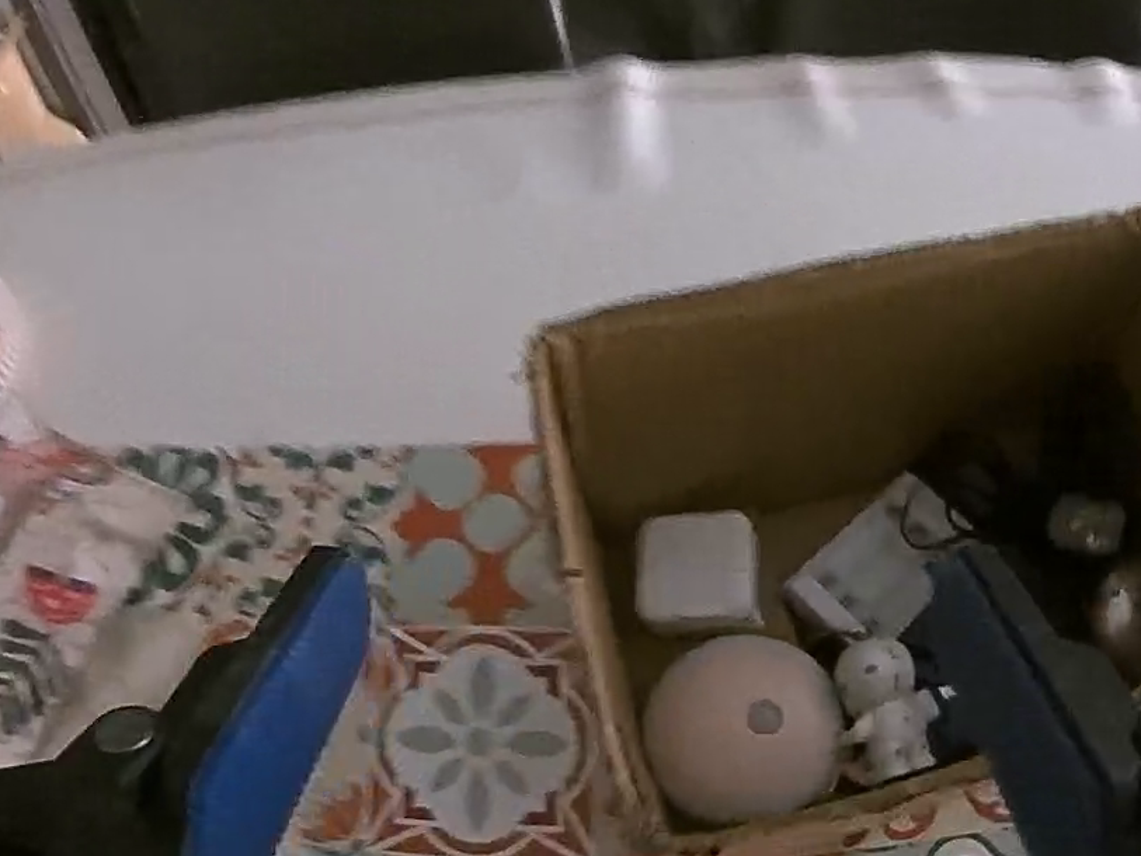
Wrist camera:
Query: Scanning this image right to left, as in Arabic, would you reach the open cardboard box at [886, 333] after or before the centre?
Result: before
Query: If you cropped rows off the bottom of the photo one at a time, which of the pale round speaker or the white square block at [696, 571] would disappear first?
Result: the pale round speaker
Query: If you crop this photo from the bottom edge upward, is the white square block at [696, 571] the last of the two to be cut away, compared with the pale round speaker?
Result: yes
Query: Should a centred tool travel towards or away from the left side of the frame to grab the open cardboard box at [886, 333]?
Result: away from
